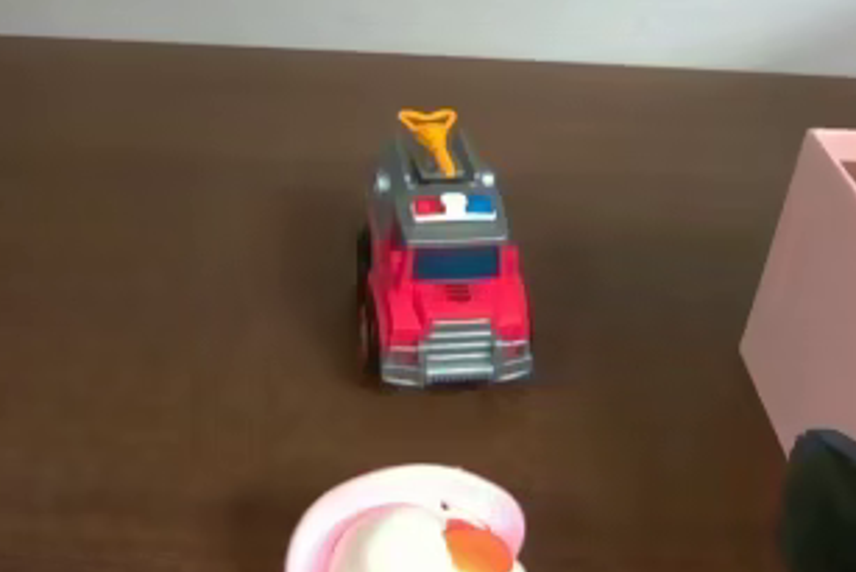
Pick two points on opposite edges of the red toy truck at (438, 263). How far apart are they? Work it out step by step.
Physical size ≈ 10.8 cm
Endpoints: (429, 116), (447, 381)
Apparent size = √((447 - 429)² + (381 - 116)²) = 266 px
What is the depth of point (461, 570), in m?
0.229
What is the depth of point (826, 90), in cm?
58.6
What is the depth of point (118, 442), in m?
0.320
